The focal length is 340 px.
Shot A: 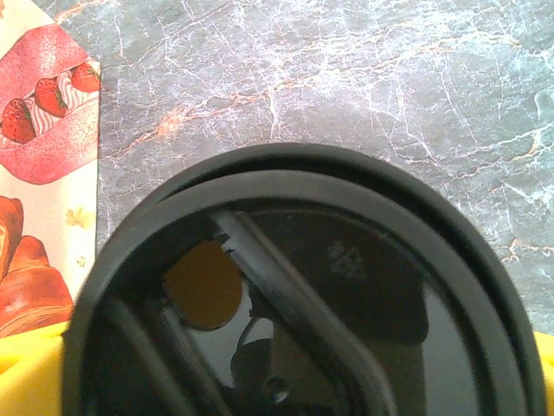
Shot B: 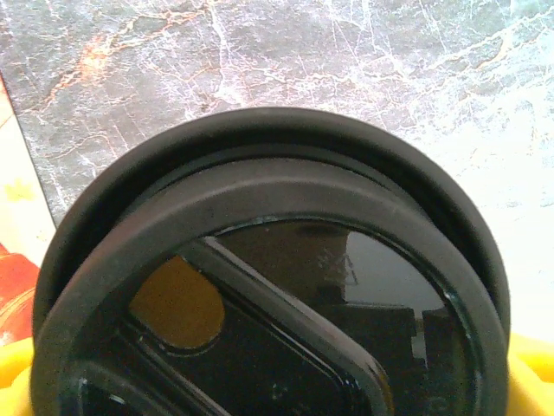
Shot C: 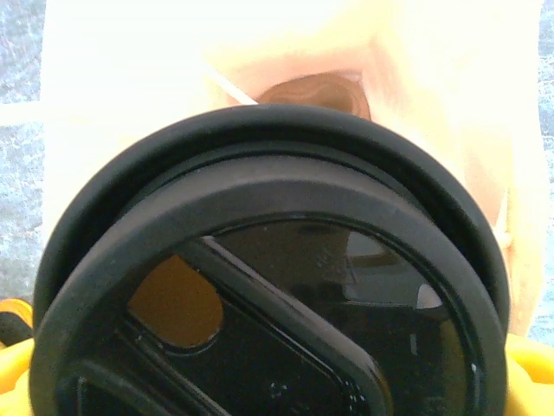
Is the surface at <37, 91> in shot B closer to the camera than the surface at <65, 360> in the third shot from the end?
no

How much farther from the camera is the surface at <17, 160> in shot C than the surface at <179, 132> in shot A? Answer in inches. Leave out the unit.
9.6

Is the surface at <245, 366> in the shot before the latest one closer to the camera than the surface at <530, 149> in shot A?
yes

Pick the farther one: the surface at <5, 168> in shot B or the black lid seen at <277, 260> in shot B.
surface at <5, 168> in shot B

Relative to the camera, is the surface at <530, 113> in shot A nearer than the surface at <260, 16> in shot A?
yes

